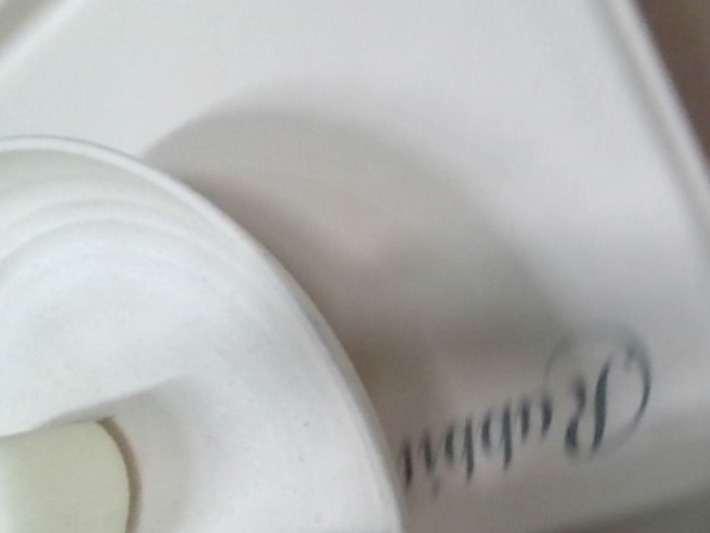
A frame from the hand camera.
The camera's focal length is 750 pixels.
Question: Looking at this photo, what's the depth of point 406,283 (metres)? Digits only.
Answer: 0.193

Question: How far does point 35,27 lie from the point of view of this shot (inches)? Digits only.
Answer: 10.1

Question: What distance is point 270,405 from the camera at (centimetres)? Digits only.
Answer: 19.6

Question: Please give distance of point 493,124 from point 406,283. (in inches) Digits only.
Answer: 1.8

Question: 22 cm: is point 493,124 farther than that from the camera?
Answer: No.

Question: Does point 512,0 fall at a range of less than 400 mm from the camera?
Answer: Yes.

